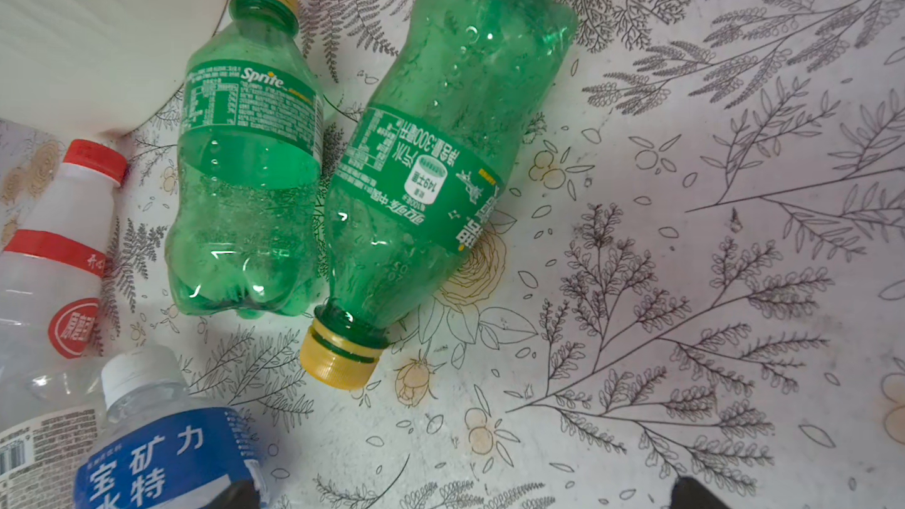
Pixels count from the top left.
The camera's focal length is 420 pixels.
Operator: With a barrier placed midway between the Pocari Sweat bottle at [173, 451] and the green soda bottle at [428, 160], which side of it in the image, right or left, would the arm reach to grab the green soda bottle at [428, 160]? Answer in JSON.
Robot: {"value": "right"}
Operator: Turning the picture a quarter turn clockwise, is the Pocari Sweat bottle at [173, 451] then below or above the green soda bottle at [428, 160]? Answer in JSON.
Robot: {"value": "above"}
